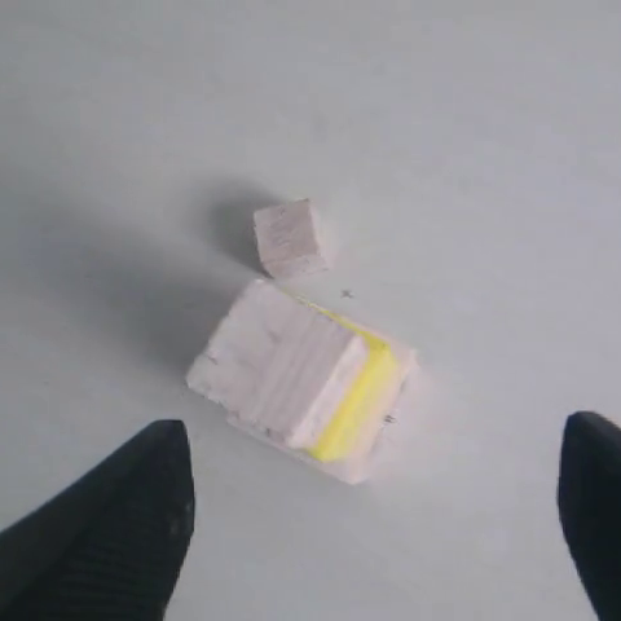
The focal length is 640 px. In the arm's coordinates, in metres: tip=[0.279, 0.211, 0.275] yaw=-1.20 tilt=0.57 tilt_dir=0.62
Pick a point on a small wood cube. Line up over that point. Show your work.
Small wood cube: at (287, 229)
Going straight down, the gripper lands at: (432, 425)
Offset right in the image ≈ -0.093 m
Offset up in the image ≈ 0.125 m
Image right, in the arm's axes = (cos(yaw), sin(yaw)) = (cos(-1.20), sin(-1.20)) = (0.362, -0.932)
Image up, in the arm's axes = (-sin(yaw), cos(yaw)) = (0.932, 0.362)
Move = offset right * image right + offset up * image up = -0.093 * (0.362, -0.932) + 0.125 * (0.932, 0.362) = (0.083, 0.132) m
New position = tip + move = (0.279, 0.211) + (0.083, 0.132) = (0.362, 0.343) m
Length of the move = sqrt(0.083^2 + 0.132^2) = 0.156 m
Lined up to begin with (within 0.02 m)? 0.156 >= 0.02, so no
